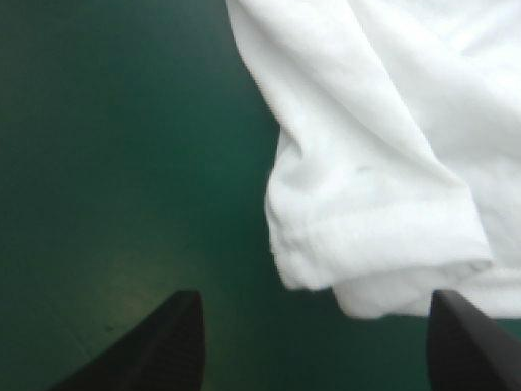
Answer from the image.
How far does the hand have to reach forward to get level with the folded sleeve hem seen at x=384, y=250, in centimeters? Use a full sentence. Along the tool axis, the folded sleeve hem seen at x=384, y=250 sits beyond the tool tip by 3.8 centimeters.
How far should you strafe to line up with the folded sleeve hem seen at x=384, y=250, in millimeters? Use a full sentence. The TCP must translate sideways to align with the folded sleeve hem seen at x=384, y=250, by 21 millimeters right.
